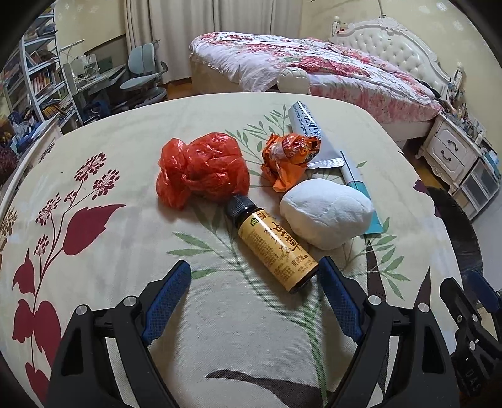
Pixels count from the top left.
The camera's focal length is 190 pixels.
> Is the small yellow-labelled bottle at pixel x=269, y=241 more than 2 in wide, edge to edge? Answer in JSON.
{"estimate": false}
